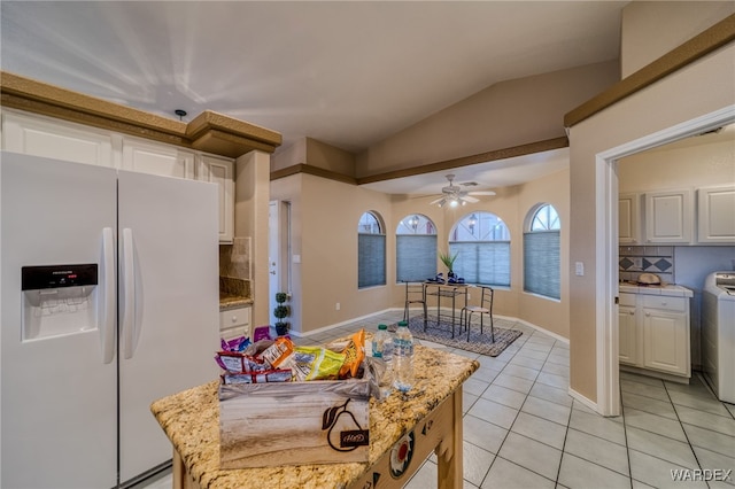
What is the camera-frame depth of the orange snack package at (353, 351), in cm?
78.4
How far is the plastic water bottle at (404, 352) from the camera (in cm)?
107.6
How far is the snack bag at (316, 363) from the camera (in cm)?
71.3
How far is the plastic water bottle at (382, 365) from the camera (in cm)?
111.8
